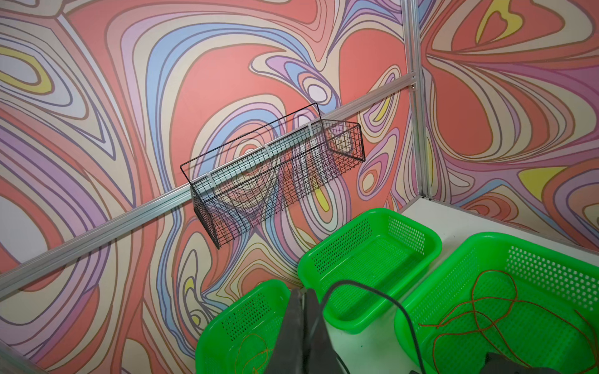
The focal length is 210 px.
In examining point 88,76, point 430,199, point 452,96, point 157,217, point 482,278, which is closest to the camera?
point 88,76

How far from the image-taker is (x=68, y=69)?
37.4cm

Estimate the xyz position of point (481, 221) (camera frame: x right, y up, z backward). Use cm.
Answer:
(58.6, -11.6, -68.0)

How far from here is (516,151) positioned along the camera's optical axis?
0.589 meters

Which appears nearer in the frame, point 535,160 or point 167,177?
point 167,177

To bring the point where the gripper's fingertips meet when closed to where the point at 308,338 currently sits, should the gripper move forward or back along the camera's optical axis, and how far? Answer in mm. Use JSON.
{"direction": "back", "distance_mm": 28}

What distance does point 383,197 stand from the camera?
0.825 metres

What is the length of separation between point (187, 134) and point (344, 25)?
51.4 cm

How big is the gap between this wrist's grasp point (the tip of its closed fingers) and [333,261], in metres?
0.658

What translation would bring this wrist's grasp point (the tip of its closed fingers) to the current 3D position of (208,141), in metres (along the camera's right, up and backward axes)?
(-0.225, 0.146, -0.415)

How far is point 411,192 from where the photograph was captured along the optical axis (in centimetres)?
89.7

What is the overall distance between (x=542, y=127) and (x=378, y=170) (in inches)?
16.49

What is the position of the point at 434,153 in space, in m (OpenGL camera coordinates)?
(0.514, 0.107, -0.810)

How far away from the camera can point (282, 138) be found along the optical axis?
53.8 centimetres

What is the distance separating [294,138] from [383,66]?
405mm

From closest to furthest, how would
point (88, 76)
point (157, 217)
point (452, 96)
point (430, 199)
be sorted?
1. point (88, 76)
2. point (157, 217)
3. point (452, 96)
4. point (430, 199)

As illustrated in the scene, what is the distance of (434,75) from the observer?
26.97 inches

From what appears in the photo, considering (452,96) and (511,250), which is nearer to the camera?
(511,250)

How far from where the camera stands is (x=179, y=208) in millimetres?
507

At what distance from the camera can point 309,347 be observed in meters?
0.062

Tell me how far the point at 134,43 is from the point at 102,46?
0.051 meters

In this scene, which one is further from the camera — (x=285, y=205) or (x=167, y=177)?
(x=285, y=205)

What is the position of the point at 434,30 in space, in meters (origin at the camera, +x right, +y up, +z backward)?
(0.402, 0.432, -0.631)

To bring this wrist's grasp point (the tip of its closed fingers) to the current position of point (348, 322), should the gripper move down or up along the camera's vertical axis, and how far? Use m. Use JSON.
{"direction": "down", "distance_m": 0.240}

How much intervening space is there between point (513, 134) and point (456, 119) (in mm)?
150

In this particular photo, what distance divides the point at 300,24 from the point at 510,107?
1.960ft

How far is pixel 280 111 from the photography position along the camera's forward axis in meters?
0.573
